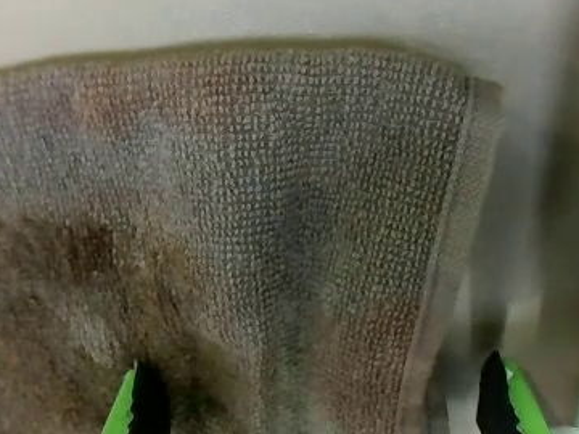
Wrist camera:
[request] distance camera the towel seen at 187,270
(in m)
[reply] Depth: 0.130 m.
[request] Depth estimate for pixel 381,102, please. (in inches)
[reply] Pixel 381,102 sits about 4.2 in away.
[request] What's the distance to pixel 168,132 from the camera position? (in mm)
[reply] Looks like 118 mm.
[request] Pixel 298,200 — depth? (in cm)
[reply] Roughly 12.1 cm from the viewpoint.
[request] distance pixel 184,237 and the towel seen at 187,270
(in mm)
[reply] Roughly 8 mm.
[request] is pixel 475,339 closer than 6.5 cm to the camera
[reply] no
